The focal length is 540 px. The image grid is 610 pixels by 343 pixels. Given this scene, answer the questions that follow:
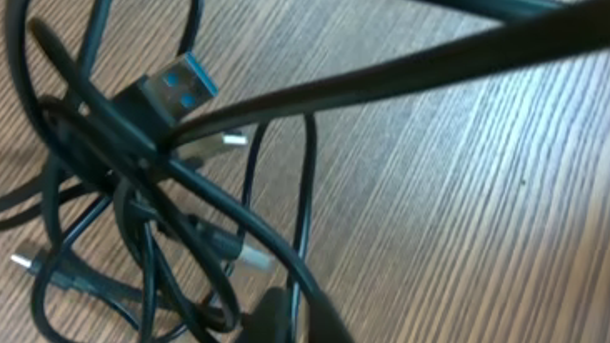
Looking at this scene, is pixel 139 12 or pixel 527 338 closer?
pixel 139 12

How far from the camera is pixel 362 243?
26.1cm

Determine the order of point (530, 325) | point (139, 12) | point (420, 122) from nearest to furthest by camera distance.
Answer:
point (139, 12) < point (420, 122) < point (530, 325)

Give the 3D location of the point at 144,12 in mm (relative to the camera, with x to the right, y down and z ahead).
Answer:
(-68, -67, 222)

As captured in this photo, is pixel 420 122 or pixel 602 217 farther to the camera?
pixel 602 217

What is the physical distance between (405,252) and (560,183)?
0.399ft

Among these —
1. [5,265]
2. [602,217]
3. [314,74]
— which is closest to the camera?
[5,265]

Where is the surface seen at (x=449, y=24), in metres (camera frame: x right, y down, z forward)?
(0.081, -0.083, 0.298)

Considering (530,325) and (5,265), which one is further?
(530,325)

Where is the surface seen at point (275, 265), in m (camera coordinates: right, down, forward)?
(-0.013, 0.040, 0.239)

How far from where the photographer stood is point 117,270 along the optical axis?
211 mm

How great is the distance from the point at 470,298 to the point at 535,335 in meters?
0.051

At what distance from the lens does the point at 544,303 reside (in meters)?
0.310

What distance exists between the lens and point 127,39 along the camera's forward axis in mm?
219

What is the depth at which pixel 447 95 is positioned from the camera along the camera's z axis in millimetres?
292

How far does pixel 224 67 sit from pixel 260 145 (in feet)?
0.126

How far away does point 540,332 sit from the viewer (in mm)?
307

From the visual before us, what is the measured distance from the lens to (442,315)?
278mm

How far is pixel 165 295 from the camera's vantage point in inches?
8.29

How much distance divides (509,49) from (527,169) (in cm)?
28.2

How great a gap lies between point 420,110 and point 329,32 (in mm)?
65

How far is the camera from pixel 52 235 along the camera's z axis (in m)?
0.194

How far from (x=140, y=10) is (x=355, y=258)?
14.7 cm
